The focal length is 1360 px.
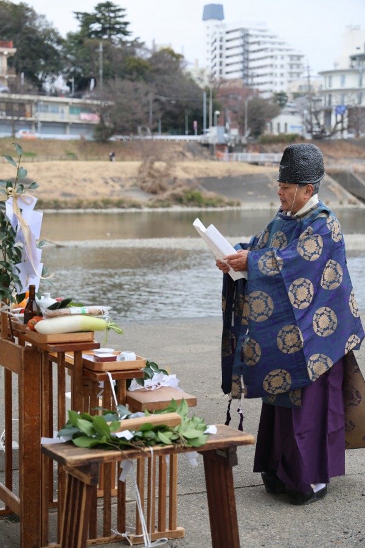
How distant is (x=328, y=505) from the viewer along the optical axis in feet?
22.2

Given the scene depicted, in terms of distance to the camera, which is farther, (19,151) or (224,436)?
(19,151)

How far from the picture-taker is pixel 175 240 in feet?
148

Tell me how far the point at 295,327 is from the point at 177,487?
48.4 inches

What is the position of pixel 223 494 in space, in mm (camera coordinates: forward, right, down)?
(5145, 155, 832)

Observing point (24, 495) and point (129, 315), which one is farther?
point (129, 315)

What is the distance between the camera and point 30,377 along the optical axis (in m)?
5.65

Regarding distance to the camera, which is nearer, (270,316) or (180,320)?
(270,316)

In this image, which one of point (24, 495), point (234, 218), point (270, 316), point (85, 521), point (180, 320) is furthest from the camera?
point (234, 218)

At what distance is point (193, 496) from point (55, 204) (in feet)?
235

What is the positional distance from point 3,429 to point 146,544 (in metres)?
3.29

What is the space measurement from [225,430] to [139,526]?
35.5 inches

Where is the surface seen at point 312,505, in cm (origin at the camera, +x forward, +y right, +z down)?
(673, 64, 114)

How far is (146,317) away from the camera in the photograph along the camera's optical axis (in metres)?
19.9

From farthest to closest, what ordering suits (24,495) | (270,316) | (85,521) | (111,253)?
(111,253)
(270,316)
(24,495)
(85,521)

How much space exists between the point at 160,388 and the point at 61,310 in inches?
26.8

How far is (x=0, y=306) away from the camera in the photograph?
6443mm

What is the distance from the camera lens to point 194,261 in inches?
1382

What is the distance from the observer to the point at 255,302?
666cm

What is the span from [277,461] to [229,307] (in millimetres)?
863

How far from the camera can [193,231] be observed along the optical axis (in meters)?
53.1

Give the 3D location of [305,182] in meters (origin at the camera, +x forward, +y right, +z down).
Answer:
(6.88, 0.62, -0.46)

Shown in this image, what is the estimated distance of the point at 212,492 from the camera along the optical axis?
5.22m
